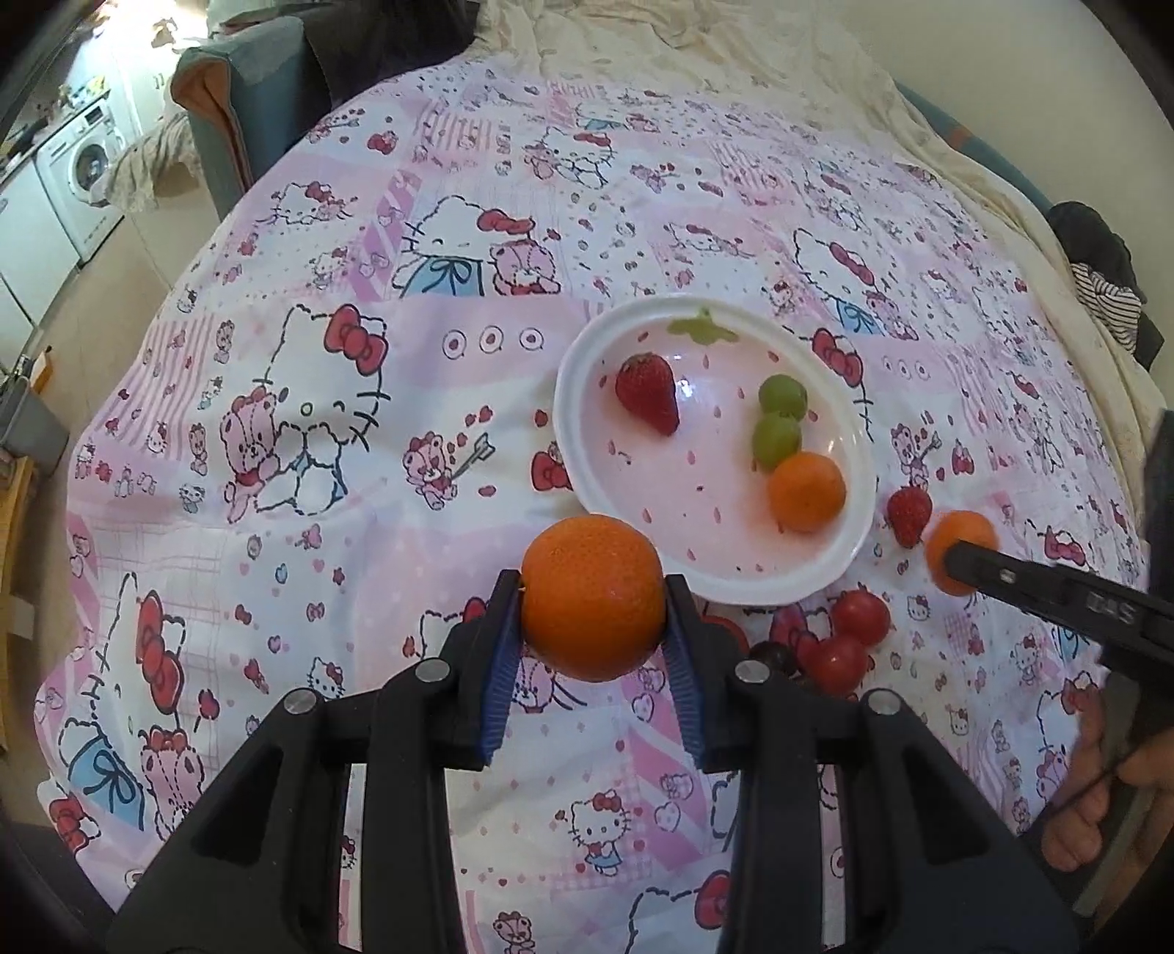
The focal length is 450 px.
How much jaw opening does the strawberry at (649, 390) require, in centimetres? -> Something like 3.2 centimetres.
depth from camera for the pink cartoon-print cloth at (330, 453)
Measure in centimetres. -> Around 20.9 centimetres.
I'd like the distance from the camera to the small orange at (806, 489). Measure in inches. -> It's about 8.6 inches away.
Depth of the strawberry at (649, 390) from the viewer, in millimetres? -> I'd estimate 238 millimetres.
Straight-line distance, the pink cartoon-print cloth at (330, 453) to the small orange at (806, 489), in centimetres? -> Somewhere around 24.9 centimetres.
